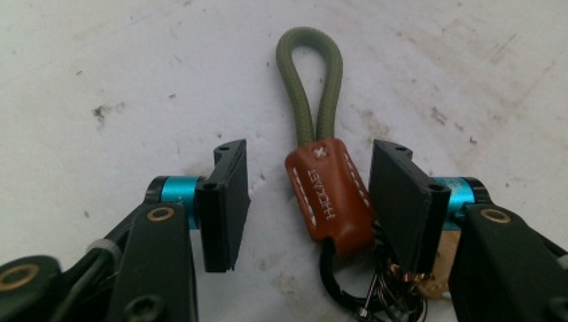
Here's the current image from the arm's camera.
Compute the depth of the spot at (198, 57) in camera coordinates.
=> 0.143 meters
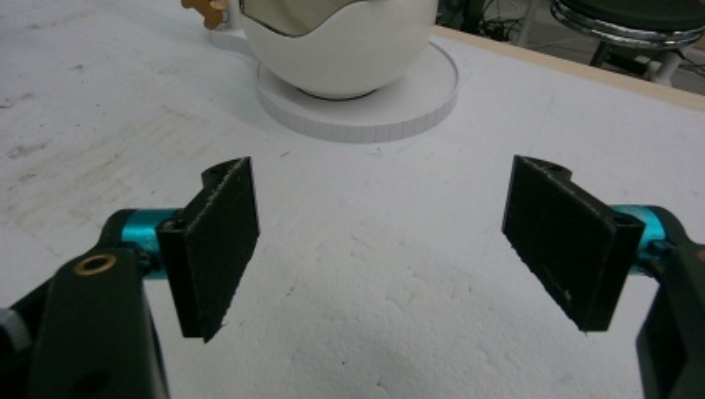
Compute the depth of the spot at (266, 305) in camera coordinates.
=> 0.171 meters
